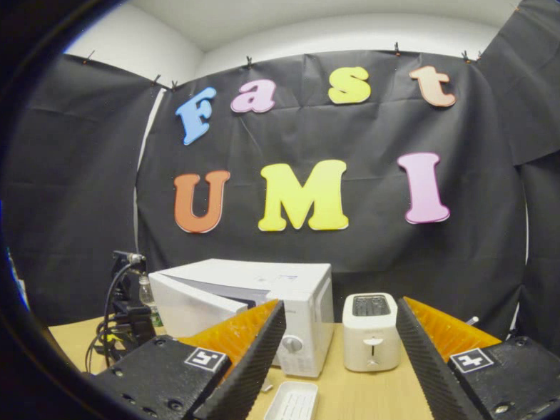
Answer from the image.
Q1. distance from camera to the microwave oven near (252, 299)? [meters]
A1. I'd estimate 0.431 meters.

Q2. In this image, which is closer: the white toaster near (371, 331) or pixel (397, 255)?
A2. The nearer one is the white toaster near (371, 331).

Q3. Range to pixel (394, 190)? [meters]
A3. Looks like 0.738 meters.

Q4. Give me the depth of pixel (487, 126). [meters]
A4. About 0.579 meters from the camera.

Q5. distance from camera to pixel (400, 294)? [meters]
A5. I'd estimate 0.680 meters.

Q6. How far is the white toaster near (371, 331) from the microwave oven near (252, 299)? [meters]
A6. Estimated: 0.249 meters.

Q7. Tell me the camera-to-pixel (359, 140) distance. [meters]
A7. The depth is 0.824 meters.

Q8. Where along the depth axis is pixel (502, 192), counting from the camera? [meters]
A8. Looks like 0.540 meters.

